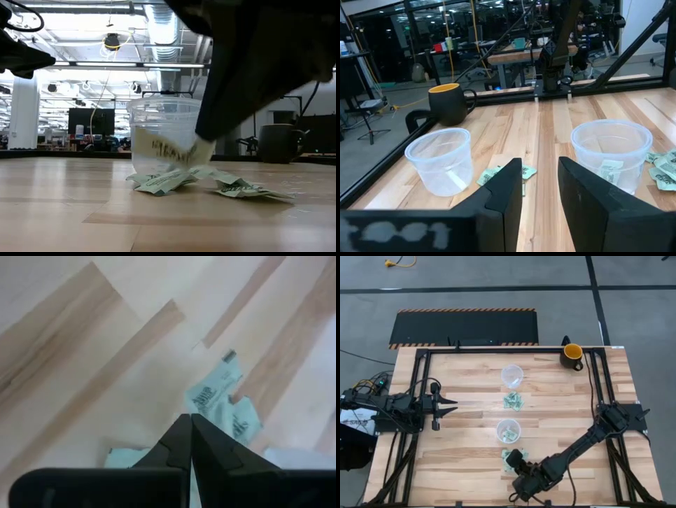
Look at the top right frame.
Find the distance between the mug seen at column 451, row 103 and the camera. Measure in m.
0.632 m
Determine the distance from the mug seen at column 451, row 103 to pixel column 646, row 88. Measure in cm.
60.0 cm
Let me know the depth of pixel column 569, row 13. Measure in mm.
568 mm
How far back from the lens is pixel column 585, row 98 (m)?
0.694 m
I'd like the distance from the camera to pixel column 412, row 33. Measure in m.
4.661 m
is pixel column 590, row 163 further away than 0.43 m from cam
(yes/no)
No
